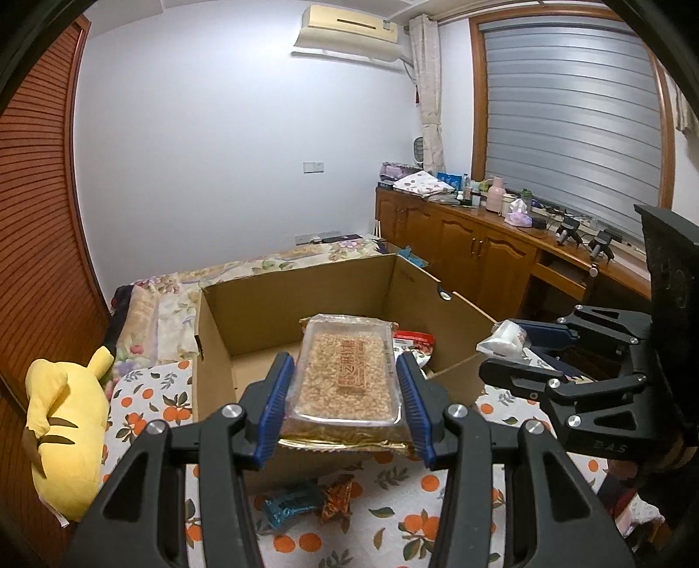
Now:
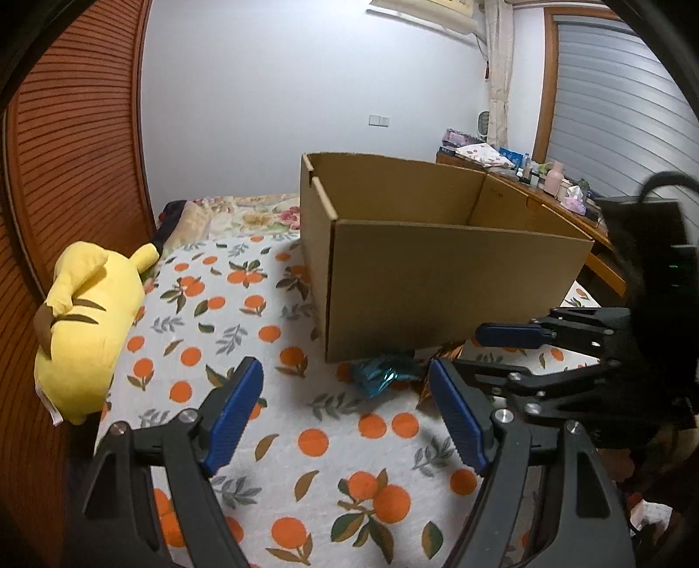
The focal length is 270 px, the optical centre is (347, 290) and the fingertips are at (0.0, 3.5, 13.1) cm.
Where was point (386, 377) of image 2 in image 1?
[285, 514]
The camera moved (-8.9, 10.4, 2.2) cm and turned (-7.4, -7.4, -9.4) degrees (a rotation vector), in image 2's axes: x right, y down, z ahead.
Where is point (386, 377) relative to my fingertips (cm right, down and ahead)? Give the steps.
Same point in image 1: (285, 514)
Lens distortion: too large to triangulate
Depth by eye ≈ 18.4 cm
Right of the camera ≈ 2.8 cm
Down from the camera ≈ 6.2 cm
Offset = (right, down, depth) - fingertips = (2.8, 6.2, 18.4) - (0.0, 3.5, 13.1) = (2.8, 2.7, 5.3) cm
If I closed now, would that point be between the fingertips? no
